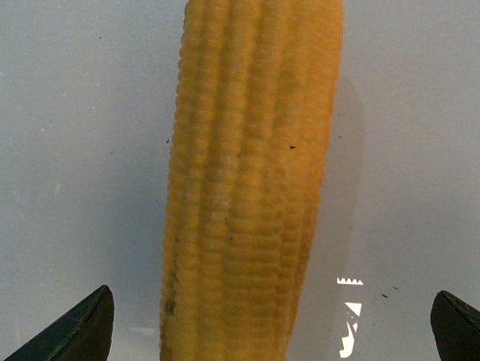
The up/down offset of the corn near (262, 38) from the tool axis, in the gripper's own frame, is 2.4 inches up.
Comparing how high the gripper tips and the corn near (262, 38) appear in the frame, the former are lower.
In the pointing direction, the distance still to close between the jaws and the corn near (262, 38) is 1.2 inches.
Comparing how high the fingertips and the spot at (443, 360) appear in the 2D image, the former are higher.
